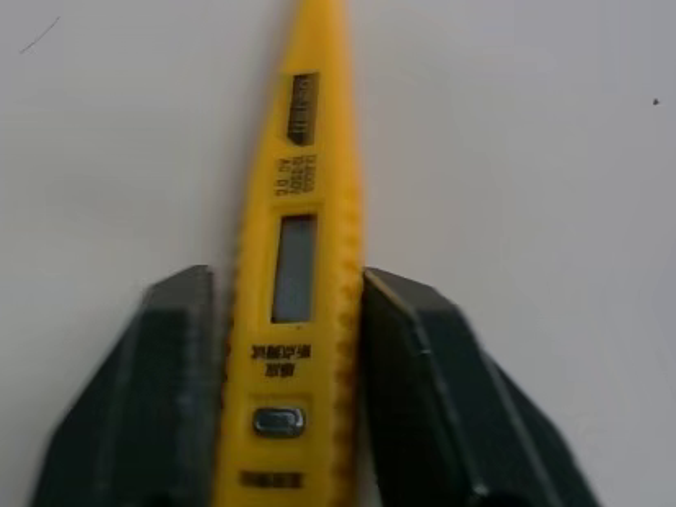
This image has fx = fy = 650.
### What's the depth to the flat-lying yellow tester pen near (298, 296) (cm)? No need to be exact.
9 centimeters

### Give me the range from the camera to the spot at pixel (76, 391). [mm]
93 millimeters

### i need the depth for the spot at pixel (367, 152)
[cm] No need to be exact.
11 centimeters

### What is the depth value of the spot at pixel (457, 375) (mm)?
68 millimeters

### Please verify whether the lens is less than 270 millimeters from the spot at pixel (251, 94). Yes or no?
yes

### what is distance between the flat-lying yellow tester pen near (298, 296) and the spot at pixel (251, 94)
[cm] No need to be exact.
4 centimeters

